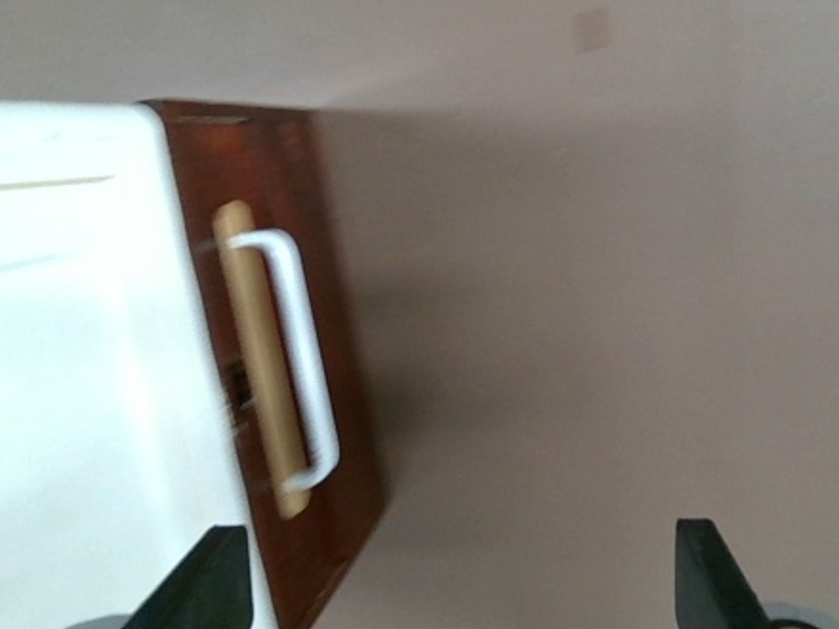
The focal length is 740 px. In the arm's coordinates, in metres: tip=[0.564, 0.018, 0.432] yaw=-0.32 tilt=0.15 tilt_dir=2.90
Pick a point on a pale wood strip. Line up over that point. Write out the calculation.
Pale wood strip: pixel (262, 361)
Where the gripper would land: (574, 234)
Gap right in the picture ≈ -0.186 m
Gap up in the picture ≈ -0.062 m
Picture right, in the arm's axes = (cos(yaw), sin(yaw)) = (cos(-0.32), sin(-0.32)) = (0.949, -0.315)
Picture up, in the arm's axes = (-sin(yaw), cos(yaw)) = (0.315, 0.949)
Move = gap right × picture right + gap up × picture up = -0.186 × (0.949, -0.315) + (-0.062) × (0.315, 0.949) = (-0.196, 0.000) m
New position = tip + move = (0.564, 0.018) + (-0.196, 0.000) = (0.368, 0.018) m
Distance to move = √((-0.196)² + 0.000²) = 0.196 m
Lined up already (within 0.02 m)? 0.196 ≥ 0.02, so no
